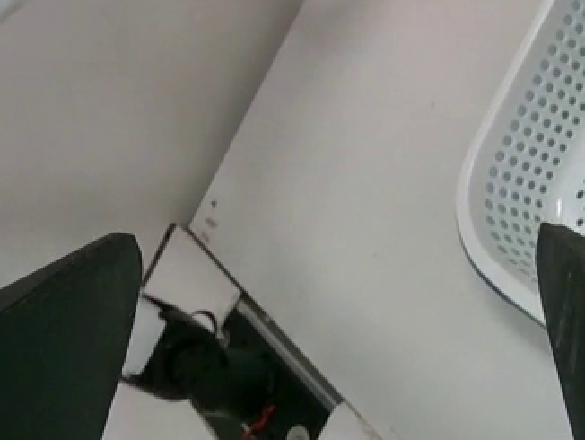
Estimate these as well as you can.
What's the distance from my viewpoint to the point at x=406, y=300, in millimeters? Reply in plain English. The range from the camera to the point at x=406, y=300 is 600 millimeters.
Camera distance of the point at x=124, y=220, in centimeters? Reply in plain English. The camera is separated from the point at x=124, y=220 by 92.1 centimeters.
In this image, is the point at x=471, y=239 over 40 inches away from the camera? No
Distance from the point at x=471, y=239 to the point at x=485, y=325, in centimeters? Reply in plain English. The direct distance between the point at x=485, y=325 and the point at x=471, y=239 works out to 10.9 centimeters.
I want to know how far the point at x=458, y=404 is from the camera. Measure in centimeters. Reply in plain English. The point at x=458, y=404 has a depth from the camera of 53.0 centimeters.
